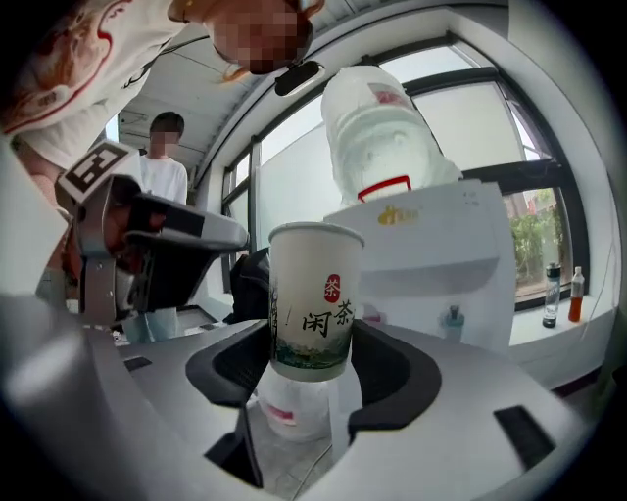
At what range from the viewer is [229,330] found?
0.215ft

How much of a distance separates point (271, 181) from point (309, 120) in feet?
2.586

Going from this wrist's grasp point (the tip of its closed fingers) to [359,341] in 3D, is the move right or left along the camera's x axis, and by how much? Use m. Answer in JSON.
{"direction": "right", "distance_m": 0.034}

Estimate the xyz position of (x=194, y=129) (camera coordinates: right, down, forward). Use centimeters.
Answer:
(-186.5, -185.1, 156.5)

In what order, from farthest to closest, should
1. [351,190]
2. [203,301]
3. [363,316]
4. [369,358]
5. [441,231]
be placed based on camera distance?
[203,301]
[351,190]
[363,316]
[441,231]
[369,358]

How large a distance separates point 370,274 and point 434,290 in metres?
0.088

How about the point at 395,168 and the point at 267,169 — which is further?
the point at 267,169

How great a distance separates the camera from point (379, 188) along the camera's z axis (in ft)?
0.836

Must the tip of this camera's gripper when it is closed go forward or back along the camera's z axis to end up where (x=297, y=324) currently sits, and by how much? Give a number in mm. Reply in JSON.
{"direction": "back", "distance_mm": 37}

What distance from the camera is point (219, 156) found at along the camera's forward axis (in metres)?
2.004

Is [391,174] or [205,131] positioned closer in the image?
[391,174]

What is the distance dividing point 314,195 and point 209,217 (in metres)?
1.175

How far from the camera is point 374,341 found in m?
0.062

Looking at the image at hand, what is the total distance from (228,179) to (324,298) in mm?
3000

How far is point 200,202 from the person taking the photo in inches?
93.67

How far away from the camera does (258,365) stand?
69 millimetres

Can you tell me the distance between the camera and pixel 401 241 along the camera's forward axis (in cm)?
17.1

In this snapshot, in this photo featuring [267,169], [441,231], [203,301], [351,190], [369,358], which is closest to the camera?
[369,358]

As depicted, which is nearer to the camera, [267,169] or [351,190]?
[351,190]

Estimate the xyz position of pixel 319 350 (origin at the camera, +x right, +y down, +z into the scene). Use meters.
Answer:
(0.004, 0.055, 0.069)

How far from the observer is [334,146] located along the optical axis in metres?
0.329

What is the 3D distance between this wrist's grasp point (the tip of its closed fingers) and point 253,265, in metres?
0.629

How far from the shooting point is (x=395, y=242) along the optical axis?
17.6 cm

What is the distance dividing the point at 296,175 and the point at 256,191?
646 millimetres

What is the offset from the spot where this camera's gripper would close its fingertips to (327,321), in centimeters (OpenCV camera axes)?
(1.5, -1.5, -3.6)

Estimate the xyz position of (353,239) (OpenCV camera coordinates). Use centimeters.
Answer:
(2.3, -0.4, 8.0)

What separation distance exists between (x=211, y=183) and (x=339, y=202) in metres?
2.348
